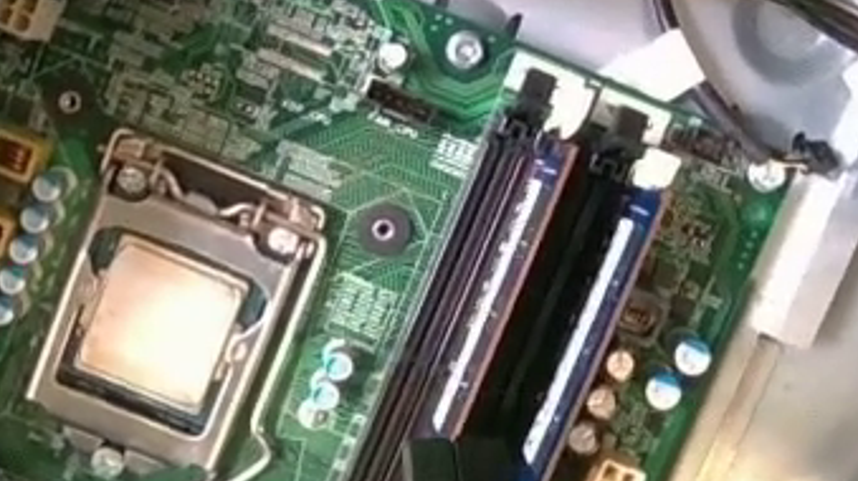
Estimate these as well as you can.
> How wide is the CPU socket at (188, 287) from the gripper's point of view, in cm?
5.1
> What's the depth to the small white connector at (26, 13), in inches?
8.3
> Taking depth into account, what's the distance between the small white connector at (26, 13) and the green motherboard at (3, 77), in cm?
1.8
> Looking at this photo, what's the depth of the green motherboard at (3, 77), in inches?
8.7
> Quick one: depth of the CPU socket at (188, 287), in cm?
22.0
